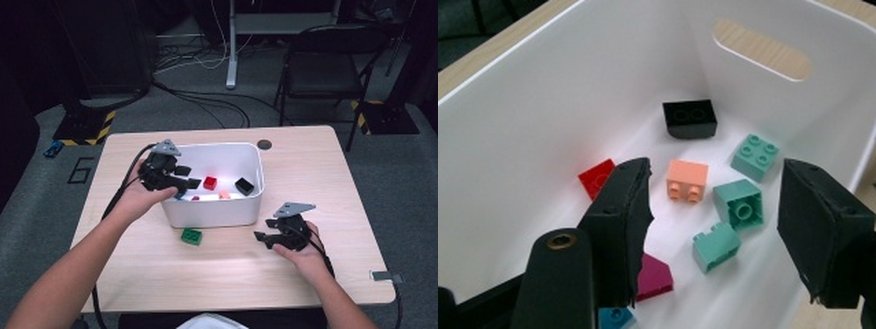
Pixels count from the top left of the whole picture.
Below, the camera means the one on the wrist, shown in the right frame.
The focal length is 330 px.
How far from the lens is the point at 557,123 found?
0.243 meters

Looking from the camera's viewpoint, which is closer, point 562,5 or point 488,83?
point 488,83

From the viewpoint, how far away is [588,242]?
0.070m

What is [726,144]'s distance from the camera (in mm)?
320

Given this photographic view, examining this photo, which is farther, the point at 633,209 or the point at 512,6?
the point at 512,6

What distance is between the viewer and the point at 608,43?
0.794 feet

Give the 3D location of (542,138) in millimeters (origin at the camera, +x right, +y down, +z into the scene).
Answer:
(-78, -18, 238)

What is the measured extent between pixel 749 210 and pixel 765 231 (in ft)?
0.094

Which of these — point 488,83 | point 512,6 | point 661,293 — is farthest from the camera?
point 512,6

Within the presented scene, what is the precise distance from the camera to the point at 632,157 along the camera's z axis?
0.316 meters

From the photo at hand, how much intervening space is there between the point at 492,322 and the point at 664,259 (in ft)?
0.687

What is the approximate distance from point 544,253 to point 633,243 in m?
0.023

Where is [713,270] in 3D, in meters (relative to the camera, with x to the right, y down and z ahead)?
(0.045, 0.084, 0.260)

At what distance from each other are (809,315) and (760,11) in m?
0.228

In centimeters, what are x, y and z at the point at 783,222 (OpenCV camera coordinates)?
(3.9, 1.8, 9.7)

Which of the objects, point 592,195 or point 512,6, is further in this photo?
point 512,6

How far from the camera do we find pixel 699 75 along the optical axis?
307 mm

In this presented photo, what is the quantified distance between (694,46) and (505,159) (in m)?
0.174

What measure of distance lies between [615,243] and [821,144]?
0.228 m

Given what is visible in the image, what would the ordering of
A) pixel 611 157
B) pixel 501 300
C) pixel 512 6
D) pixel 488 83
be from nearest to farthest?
pixel 501 300
pixel 488 83
pixel 611 157
pixel 512 6

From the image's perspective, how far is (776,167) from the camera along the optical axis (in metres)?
0.302

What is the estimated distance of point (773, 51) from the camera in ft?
1.277

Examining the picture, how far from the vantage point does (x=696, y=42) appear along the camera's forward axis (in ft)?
0.920
